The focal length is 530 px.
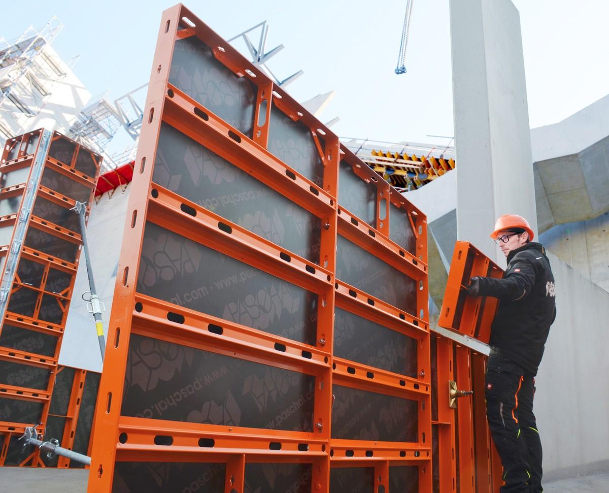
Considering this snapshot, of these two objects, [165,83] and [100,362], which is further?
[100,362]

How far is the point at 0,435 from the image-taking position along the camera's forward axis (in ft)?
23.0

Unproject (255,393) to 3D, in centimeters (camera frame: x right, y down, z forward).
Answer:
(-31, 94, 335)

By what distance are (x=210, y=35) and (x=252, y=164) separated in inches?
34.8

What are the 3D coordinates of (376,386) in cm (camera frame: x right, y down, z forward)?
(63, 121, 456)

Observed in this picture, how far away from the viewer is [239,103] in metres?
3.75

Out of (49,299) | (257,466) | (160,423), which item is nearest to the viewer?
(160,423)

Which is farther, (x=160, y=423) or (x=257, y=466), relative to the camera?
(x=257, y=466)

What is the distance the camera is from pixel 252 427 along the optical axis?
3.29 m

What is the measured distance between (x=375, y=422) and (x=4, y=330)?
557cm

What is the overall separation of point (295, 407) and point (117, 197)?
2084 centimetres

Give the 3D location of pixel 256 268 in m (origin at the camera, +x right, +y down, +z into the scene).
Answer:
(-0.33, 0.15, 3.57)

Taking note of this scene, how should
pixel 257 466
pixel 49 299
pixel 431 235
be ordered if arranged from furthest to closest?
pixel 431 235, pixel 49 299, pixel 257 466

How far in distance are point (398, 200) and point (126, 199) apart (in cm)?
1888

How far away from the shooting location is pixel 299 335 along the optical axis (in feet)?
12.5

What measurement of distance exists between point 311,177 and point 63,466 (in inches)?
251

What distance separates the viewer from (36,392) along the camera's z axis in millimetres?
7520

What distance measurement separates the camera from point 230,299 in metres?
3.32

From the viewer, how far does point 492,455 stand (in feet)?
18.1

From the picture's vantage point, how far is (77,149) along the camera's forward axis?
8805 millimetres

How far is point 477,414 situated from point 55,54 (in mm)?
34556

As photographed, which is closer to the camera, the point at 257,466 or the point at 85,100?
the point at 257,466

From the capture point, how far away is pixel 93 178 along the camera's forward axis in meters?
8.92
